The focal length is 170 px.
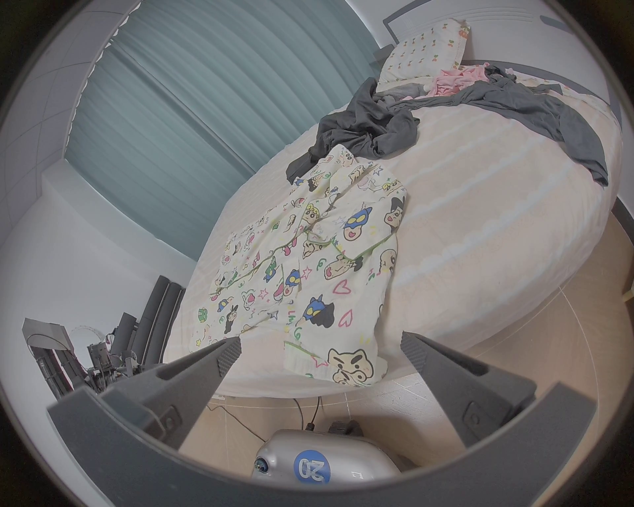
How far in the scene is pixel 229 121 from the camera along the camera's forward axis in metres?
1.188

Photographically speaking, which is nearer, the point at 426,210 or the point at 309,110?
the point at 426,210

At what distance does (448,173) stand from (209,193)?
2054 mm

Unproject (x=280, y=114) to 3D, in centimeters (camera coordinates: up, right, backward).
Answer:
(122.3, -32.0, -123.2)

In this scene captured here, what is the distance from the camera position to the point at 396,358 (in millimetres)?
171

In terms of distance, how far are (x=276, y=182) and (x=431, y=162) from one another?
0.647 meters

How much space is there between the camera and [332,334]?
0.185m

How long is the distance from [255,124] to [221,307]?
158.3 cm

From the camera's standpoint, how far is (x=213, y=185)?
158.5 cm

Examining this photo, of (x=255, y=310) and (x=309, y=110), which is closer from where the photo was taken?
(x=255, y=310)

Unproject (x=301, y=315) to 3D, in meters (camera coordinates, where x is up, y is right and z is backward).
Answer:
(-0.085, -0.020, -0.229)

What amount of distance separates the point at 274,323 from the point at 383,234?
20.9 centimetres

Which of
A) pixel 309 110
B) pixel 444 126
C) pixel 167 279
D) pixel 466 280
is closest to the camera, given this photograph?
pixel 466 280

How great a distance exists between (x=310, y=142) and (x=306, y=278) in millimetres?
822

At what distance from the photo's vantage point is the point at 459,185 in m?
0.192

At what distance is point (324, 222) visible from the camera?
0.332m

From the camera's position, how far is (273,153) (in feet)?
4.838

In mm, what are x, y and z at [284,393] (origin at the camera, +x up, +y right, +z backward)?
(-269, -61, -272)

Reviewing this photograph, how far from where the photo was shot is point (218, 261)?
25.37 inches

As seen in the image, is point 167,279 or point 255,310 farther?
point 167,279

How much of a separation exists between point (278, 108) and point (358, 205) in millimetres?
1541

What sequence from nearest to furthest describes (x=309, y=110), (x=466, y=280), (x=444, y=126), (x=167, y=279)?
1. (x=466, y=280)
2. (x=444, y=126)
3. (x=309, y=110)
4. (x=167, y=279)

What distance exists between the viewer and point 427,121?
0.316 metres
